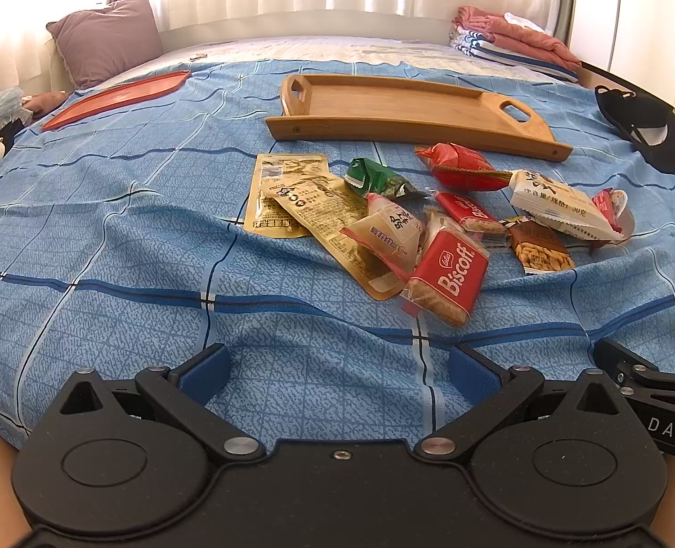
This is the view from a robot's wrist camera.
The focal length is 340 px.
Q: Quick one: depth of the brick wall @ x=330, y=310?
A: no brick wall visible
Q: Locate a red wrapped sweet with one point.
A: x=461, y=166
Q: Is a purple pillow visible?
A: yes
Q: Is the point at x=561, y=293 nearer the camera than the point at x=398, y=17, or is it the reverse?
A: the point at x=561, y=293
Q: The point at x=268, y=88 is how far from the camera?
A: 474mm
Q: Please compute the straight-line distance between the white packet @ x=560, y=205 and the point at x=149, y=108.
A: 598mm
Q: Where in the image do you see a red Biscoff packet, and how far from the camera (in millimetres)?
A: x=452, y=276, 167mm
